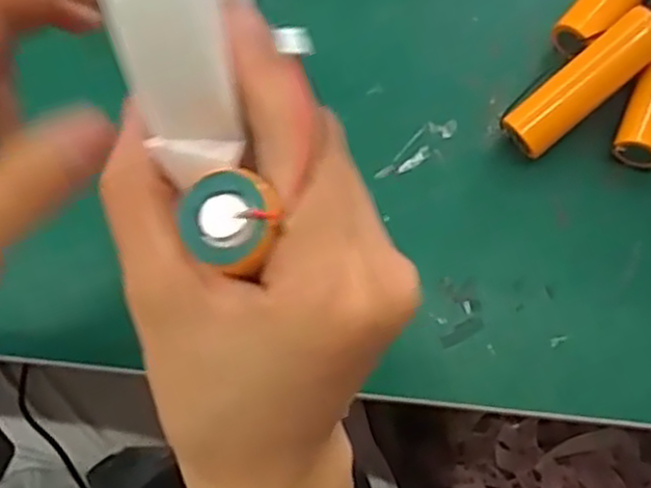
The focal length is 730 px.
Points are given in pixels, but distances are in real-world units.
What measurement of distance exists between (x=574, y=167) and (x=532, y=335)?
0.077 meters

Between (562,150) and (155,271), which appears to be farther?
(562,150)

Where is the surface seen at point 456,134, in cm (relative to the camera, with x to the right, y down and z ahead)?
(5.9, -4.8, 32.5)

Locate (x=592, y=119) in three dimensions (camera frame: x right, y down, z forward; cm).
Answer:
(11.8, -5.4, 31.9)

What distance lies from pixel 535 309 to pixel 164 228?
18.3cm

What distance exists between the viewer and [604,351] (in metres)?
0.296

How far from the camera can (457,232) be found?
31.3cm

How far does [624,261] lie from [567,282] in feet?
0.089

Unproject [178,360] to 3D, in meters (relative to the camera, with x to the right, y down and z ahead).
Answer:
(-0.034, 0.028, 0.173)

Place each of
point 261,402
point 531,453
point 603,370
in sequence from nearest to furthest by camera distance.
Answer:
1. point 261,402
2. point 603,370
3. point 531,453

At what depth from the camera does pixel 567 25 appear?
317mm

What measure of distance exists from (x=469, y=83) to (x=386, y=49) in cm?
4.1

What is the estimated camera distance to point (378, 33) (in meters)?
0.342

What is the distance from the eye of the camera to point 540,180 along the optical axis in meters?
0.315

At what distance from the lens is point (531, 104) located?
1.003ft

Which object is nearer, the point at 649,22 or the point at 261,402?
the point at 261,402

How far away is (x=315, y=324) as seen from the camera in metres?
0.154

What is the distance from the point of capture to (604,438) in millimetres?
699

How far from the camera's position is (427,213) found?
316 mm

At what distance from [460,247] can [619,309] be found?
72 mm

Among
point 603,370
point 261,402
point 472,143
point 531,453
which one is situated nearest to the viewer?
point 261,402

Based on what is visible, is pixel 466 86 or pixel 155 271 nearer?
pixel 155 271

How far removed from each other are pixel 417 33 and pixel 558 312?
0.467 ft
